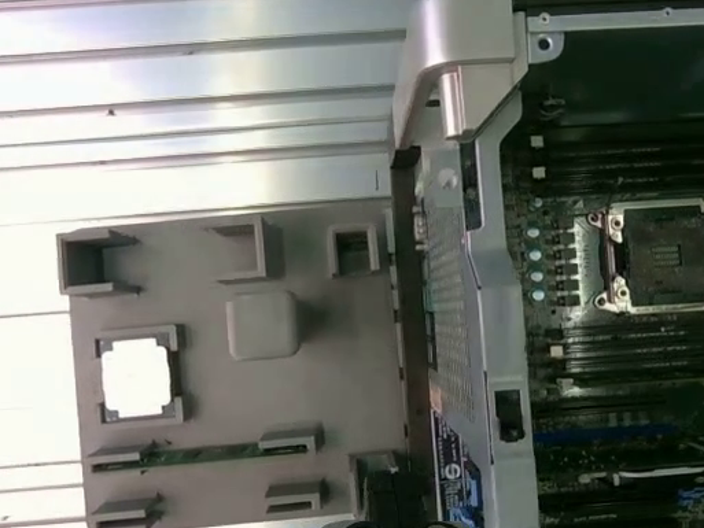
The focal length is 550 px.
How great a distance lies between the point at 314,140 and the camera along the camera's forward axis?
385 mm

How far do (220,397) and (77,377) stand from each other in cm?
9.7

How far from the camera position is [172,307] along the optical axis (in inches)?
14.47

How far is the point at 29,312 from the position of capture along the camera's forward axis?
37.5cm

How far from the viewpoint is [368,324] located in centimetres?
36.9

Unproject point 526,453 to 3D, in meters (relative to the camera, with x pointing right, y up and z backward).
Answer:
(0.066, -0.072, -0.202)

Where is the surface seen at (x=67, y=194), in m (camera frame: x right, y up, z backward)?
(-0.197, 0.049, -0.381)

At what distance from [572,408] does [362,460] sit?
0.143 metres

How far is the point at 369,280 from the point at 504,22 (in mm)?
194

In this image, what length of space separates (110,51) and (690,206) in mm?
415

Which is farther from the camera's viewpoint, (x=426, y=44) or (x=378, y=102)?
(x=378, y=102)

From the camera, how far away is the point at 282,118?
0.387m

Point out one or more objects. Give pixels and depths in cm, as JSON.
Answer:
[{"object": "motherboard socket", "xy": [664, 255], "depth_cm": 35.9}]

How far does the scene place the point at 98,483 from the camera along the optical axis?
14.04 inches

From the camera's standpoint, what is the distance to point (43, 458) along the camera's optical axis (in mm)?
365

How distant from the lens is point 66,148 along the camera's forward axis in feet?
1.260

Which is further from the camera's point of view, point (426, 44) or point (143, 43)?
point (143, 43)

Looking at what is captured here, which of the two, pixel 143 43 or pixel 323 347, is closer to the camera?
pixel 323 347
